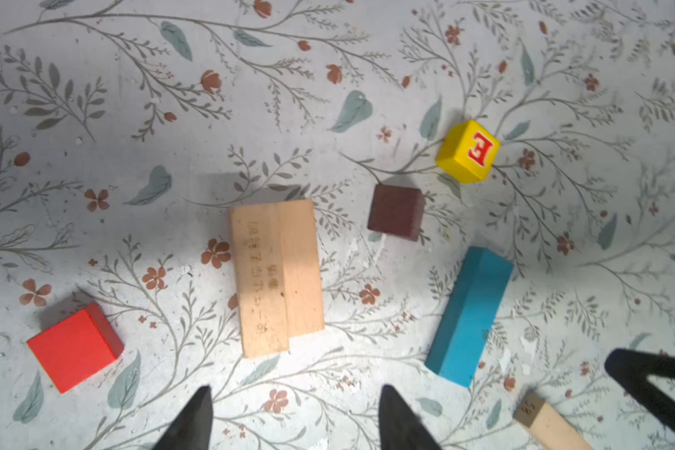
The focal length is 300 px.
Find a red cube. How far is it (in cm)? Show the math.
Position in the image: (80, 346)
Edges: (61, 321), (93, 374)
Span in pixels = sqrt((93 - 61)^2 + (374 - 321)^2) = 62 px
Real span: about 3.0 cm
Depth = focal length * real span / span in pixels = 300 * 3.0 / 62 = 14.5 cm
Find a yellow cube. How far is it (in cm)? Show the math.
Position in the image: (469, 149)
Edges: (446, 135), (490, 169)
Span in pixels = sqrt((490 - 446)^2 + (169 - 135)^2) = 56 px
Real span: about 3.6 cm
Depth = focal length * real span / span in pixels = 300 * 3.6 / 56 = 19.3 cm
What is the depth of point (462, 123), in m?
0.22
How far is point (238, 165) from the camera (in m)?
0.18
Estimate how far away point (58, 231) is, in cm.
16.0
